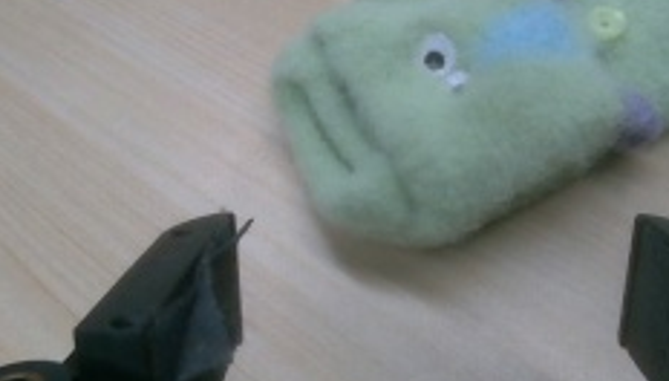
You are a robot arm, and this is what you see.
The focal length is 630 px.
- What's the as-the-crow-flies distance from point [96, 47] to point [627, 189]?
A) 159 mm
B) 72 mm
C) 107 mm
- A
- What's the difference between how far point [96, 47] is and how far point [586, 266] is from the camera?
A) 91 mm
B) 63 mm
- B
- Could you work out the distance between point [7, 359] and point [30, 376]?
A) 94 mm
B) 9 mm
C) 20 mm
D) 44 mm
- A
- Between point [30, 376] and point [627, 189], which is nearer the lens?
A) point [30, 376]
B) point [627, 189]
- A
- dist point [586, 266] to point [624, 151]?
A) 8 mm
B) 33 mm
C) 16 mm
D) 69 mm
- B
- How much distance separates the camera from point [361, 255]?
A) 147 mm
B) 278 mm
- A
